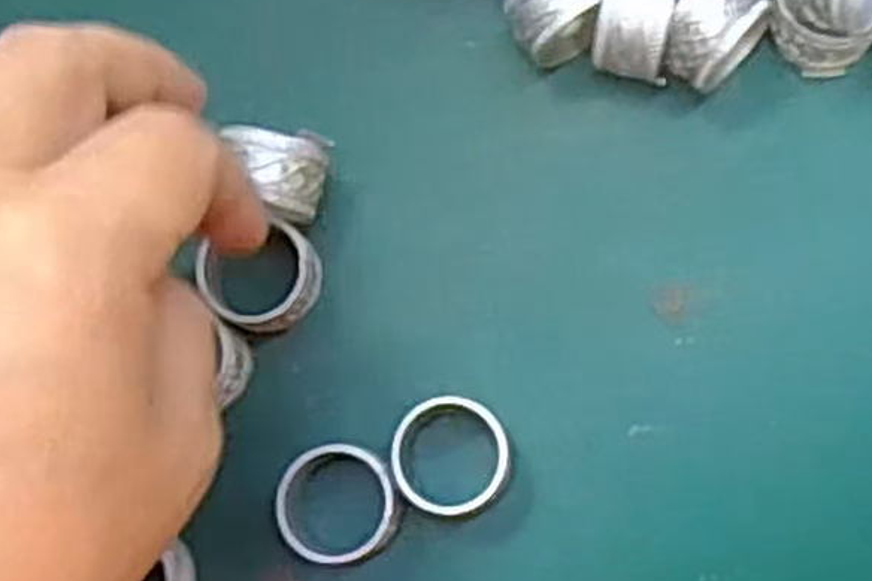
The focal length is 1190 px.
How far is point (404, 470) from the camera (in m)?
0.28
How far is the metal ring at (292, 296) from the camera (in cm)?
29.1
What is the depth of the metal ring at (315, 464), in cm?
28.2
